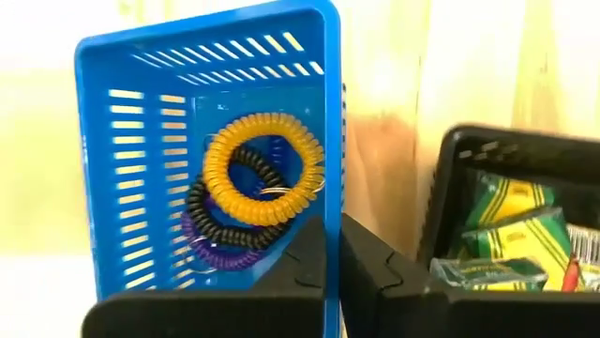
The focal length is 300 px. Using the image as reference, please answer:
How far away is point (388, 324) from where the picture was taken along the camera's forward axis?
0.06 metres

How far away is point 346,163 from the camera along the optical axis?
0.17 m

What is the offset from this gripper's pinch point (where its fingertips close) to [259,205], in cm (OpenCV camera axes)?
(-3.0, -0.4, 3.1)

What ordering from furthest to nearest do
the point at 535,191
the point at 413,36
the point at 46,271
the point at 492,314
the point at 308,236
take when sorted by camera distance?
1. the point at 46,271
2. the point at 413,36
3. the point at 535,191
4. the point at 308,236
5. the point at 492,314

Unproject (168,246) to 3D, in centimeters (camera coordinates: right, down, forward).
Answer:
(-7.4, 4.1, 16.6)

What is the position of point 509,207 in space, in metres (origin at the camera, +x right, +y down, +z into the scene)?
(0.089, 0.015, 0.130)

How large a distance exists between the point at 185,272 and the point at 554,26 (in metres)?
0.23

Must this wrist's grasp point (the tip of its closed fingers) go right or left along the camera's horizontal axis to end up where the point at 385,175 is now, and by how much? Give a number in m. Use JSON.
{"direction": "right", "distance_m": 0.035}

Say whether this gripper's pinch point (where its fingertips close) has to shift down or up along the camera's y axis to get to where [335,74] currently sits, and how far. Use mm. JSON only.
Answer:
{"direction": "up", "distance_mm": 47}

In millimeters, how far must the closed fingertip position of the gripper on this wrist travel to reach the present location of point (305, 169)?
40

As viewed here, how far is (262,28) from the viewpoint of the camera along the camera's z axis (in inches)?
4.03

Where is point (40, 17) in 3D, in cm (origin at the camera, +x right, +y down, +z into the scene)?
(-15.5, -9.1, 17.8)

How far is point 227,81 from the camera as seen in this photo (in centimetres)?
15.2

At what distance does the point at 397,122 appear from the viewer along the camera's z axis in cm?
15.9

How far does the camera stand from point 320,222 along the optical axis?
9.6 cm

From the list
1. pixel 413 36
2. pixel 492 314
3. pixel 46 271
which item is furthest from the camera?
pixel 46 271

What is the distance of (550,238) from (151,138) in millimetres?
180

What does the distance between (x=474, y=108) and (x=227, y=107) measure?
0.425ft

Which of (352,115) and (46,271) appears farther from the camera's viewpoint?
(46,271)

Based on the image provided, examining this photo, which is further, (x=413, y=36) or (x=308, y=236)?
(x=413, y=36)

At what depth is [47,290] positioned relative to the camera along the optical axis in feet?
0.66

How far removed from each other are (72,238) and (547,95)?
284 mm

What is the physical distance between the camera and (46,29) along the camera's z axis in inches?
7.03

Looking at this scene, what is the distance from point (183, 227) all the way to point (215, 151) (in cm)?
5.1

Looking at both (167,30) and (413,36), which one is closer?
(167,30)

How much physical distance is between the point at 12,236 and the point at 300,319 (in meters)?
0.25

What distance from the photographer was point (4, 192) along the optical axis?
0.20m
